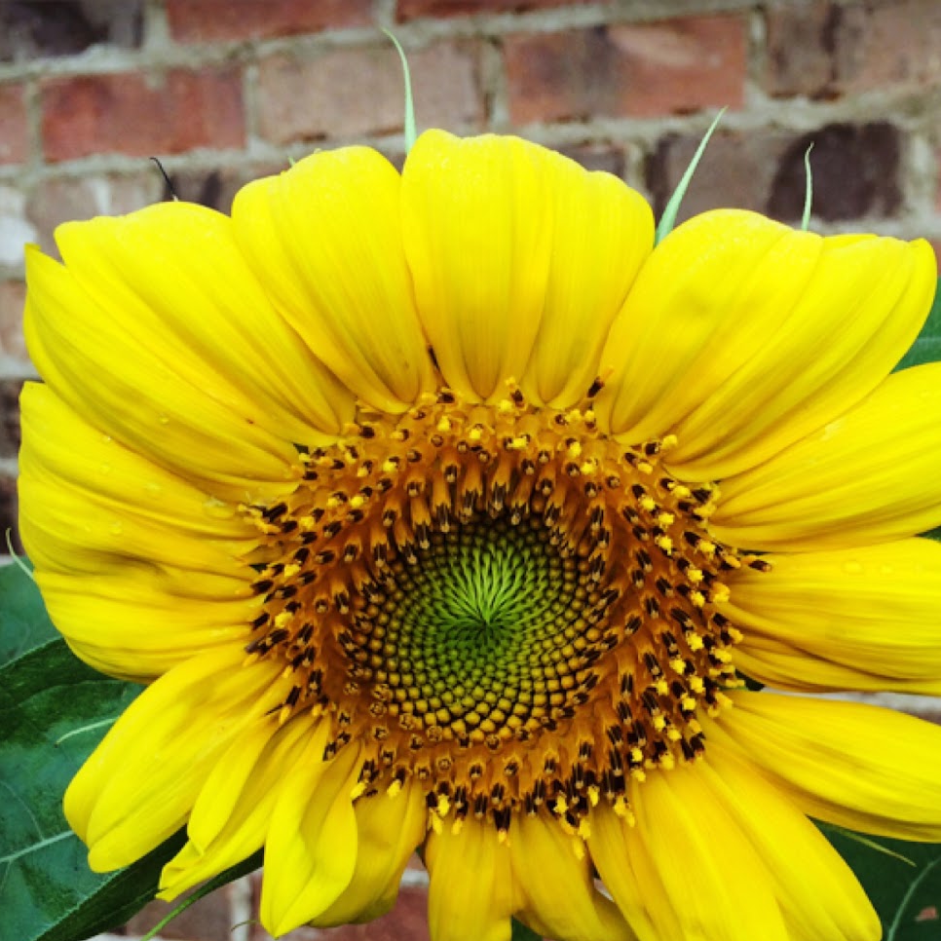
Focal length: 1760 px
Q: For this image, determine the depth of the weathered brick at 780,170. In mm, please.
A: Estimated at 1290 mm.
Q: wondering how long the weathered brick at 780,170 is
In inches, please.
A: 7.2 in or so.
